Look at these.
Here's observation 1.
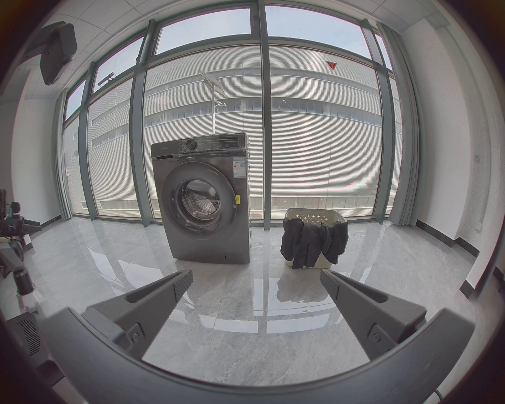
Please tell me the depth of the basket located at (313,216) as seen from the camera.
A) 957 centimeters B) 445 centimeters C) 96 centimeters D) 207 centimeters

C

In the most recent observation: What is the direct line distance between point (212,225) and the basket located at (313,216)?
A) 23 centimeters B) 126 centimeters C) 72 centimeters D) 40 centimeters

C

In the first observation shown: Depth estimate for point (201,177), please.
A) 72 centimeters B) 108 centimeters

A

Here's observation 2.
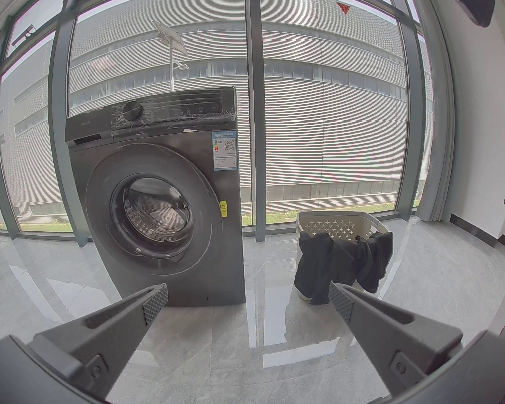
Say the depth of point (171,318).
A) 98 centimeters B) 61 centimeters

B

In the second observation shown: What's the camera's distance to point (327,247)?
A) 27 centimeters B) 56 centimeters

B

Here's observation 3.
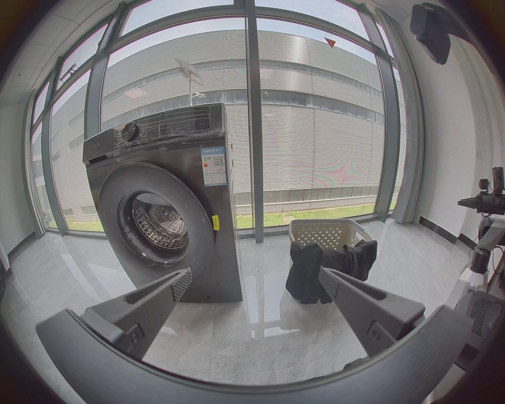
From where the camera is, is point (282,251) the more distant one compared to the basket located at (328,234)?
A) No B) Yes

B

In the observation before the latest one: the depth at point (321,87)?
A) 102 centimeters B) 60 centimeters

A

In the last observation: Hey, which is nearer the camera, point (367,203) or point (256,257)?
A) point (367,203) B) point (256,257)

B

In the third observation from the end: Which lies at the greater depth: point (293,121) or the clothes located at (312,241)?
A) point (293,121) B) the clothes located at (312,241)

A

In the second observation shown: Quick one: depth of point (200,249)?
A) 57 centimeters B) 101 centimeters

A

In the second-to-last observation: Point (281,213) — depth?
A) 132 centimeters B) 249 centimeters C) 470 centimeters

A

